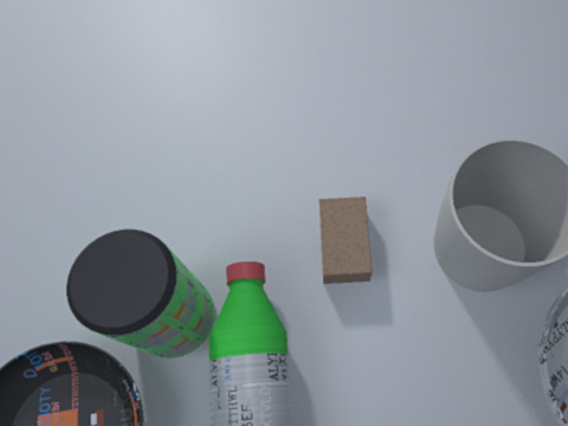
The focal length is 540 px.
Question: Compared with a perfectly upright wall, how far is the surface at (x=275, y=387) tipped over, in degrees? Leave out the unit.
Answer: 46

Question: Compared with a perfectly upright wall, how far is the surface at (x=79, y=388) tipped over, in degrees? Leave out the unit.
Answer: 90

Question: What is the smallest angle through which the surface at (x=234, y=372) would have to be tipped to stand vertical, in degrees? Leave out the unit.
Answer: 77

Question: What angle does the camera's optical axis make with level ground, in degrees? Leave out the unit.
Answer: 68

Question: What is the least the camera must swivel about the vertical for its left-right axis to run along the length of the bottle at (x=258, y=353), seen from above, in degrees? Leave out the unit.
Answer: 86

